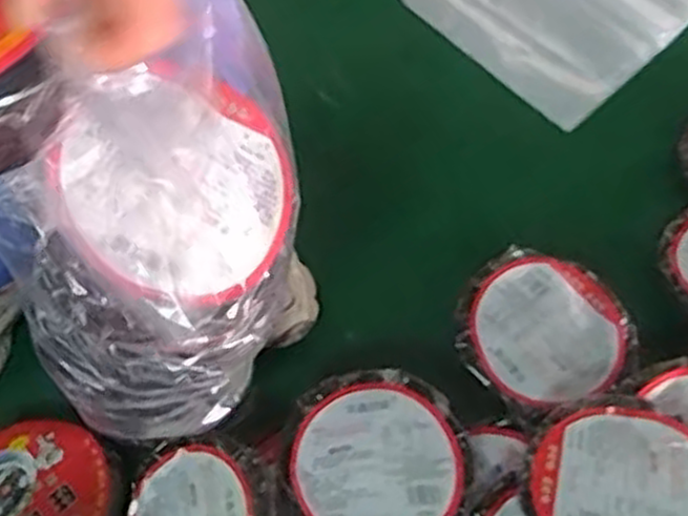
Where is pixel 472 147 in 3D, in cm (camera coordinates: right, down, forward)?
(15.7, -14.0, 101.9)

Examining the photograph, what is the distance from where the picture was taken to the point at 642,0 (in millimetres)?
1097

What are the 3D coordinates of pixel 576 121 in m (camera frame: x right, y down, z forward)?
(0.289, -0.175, 1.034)

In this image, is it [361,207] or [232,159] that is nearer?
[232,159]

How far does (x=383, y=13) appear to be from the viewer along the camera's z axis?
109.5 cm

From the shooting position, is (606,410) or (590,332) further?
(590,332)

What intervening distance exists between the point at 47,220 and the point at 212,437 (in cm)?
40.6

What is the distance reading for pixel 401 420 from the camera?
0.78 meters

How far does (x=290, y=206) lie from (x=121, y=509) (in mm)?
439

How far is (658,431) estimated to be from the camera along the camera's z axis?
752 millimetres

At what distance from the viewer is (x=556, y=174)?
100.9cm

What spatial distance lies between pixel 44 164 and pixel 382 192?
595 millimetres

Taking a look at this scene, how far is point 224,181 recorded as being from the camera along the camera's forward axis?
485 millimetres

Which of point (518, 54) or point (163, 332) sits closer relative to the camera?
point (163, 332)

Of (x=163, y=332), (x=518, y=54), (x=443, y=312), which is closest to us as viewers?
(x=163, y=332)

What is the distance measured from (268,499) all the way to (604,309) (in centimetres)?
39.6

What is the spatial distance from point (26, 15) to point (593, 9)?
0.98m

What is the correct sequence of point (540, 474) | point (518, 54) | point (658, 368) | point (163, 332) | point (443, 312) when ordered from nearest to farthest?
1. point (163, 332)
2. point (540, 474)
3. point (658, 368)
4. point (443, 312)
5. point (518, 54)

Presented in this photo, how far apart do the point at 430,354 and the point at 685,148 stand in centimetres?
39.7

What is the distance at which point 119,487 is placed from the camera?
0.81 meters

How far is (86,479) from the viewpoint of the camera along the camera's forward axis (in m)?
0.80

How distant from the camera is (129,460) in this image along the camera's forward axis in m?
0.81

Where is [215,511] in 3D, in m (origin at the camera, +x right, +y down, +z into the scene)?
(-0.118, 0.225, 0.753)
